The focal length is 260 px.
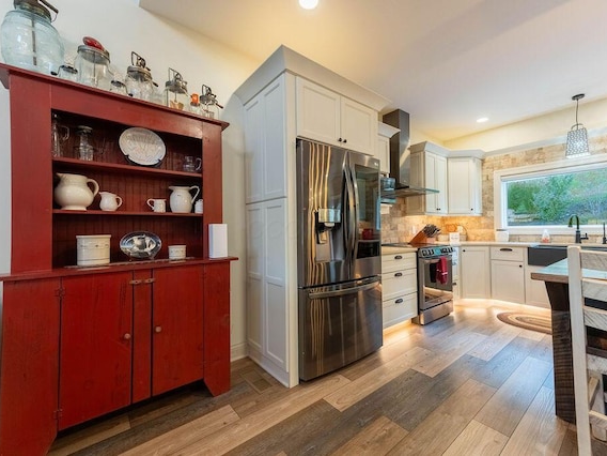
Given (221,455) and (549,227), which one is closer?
(221,455)

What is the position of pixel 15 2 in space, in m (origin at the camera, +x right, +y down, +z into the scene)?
(-1.52, -1.19, 1.43)

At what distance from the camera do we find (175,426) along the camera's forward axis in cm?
157

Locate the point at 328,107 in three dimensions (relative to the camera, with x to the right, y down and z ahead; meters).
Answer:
(0.22, -1.02, 2.15)

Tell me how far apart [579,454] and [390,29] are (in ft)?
9.55

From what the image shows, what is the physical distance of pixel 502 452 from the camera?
4.18ft

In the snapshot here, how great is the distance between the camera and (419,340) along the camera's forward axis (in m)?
2.62

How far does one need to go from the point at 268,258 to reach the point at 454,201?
360 cm

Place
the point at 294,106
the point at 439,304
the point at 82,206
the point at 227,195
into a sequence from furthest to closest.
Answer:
the point at 439,304
the point at 227,195
the point at 294,106
the point at 82,206

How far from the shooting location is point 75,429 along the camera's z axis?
1.58 metres

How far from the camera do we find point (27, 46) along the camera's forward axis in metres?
1.49

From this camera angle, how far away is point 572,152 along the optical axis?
3003 mm

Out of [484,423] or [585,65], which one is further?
[585,65]

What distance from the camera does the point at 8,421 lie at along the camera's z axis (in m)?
1.28

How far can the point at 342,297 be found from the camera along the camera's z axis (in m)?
2.12

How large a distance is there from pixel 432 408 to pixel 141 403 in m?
1.94

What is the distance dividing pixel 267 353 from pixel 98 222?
1.58 metres

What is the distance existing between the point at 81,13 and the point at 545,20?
3508mm

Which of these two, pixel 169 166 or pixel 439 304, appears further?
pixel 439 304

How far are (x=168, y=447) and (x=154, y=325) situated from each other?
25.5 inches

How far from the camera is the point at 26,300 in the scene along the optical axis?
1323 millimetres

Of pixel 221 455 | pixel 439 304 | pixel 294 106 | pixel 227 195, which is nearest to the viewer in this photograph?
pixel 221 455

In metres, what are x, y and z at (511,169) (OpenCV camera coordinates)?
(3.41, -0.96, 4.04)
